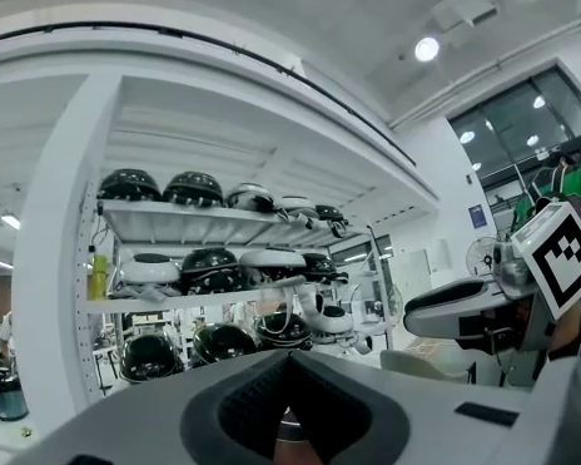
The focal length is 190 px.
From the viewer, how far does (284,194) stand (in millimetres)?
2944

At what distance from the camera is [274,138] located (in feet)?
6.185

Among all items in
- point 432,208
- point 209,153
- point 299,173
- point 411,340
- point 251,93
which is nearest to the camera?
point 251,93

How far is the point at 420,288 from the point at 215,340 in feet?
13.742

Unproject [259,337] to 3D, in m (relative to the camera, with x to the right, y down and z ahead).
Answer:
(-0.192, 0.657, 1.062)

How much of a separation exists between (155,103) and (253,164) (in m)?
1.293

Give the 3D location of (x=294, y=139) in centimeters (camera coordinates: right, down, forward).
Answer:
(4.0, -80.5, 158.6)

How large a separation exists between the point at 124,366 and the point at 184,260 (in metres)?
0.604

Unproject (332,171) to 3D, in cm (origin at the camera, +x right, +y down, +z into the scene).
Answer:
(57.5, -85.2, 256.3)

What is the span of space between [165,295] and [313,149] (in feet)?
5.430

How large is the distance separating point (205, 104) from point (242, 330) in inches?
56.93

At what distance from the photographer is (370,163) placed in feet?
6.652

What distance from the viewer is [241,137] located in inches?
69.94

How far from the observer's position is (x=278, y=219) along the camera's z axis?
1104 mm

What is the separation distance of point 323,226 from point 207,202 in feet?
2.485

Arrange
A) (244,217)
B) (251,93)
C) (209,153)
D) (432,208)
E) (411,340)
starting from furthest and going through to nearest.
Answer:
(432,208) > (411,340) > (209,153) > (251,93) > (244,217)

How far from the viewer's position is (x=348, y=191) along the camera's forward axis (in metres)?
3.170

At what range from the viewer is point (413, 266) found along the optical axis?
376.1cm

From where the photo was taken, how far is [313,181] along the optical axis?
2.740 meters

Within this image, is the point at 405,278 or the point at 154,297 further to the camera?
the point at 405,278

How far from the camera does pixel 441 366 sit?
1.467 meters

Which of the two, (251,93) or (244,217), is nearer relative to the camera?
(244,217)

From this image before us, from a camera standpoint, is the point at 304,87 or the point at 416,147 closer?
the point at 304,87
